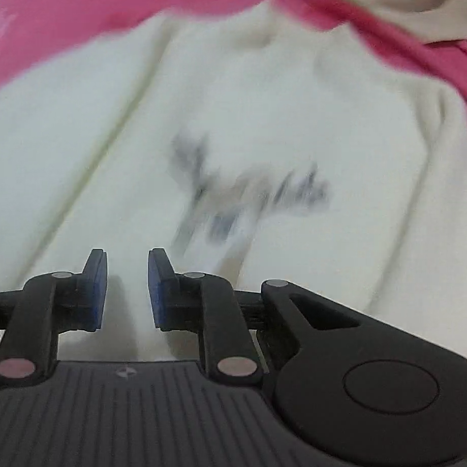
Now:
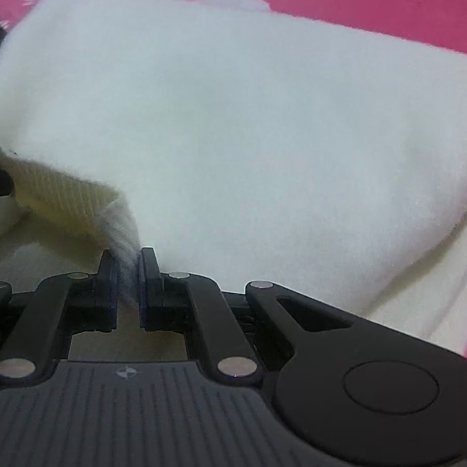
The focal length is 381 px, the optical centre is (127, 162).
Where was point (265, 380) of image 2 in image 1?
on the gripper
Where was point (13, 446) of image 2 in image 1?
on the gripper
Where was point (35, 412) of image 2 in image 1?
on the gripper
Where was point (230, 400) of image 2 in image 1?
on the gripper
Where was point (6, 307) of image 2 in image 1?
on the gripper
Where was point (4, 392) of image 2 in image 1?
on the gripper
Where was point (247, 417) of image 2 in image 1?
on the gripper
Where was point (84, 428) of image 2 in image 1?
on the gripper
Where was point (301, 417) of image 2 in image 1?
on the gripper
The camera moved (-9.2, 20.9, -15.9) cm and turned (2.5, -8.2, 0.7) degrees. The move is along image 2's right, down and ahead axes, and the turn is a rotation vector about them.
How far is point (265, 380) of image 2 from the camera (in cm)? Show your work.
Match in image 1: it moves with the camera, so can't triangulate
Depth ~ 5.2 cm
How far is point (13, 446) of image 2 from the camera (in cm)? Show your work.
Match in image 1: it moves with the camera, so can't triangulate
Depth ~ 3.8 cm
